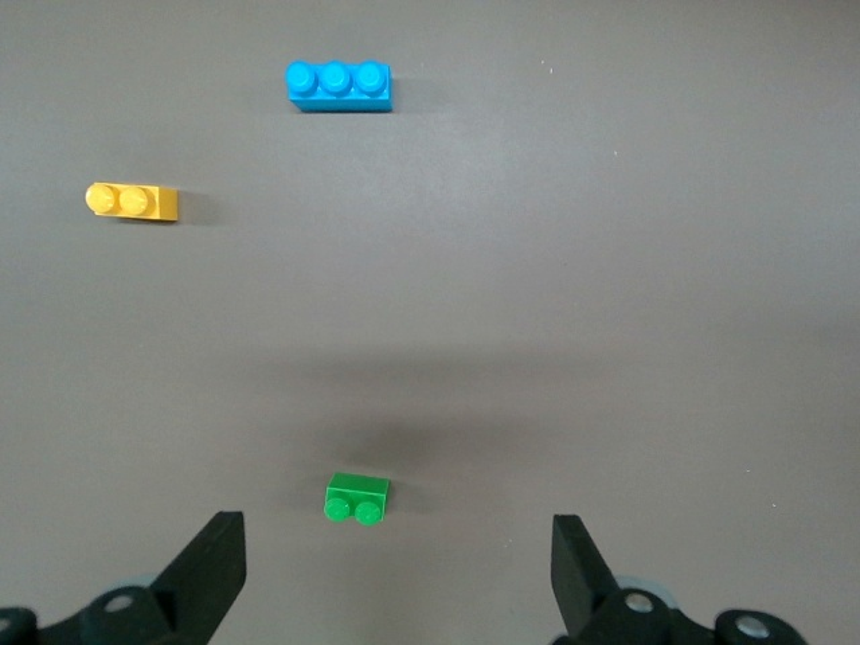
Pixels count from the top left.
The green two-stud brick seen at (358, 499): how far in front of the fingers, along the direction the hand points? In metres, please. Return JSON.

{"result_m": 0.362}

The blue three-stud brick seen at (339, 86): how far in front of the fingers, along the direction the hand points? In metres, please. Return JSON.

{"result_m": 0.326}

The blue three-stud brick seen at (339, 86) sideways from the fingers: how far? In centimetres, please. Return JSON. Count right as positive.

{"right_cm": -7.6}

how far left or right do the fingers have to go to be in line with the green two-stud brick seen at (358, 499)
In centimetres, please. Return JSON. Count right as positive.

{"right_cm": -6.9}

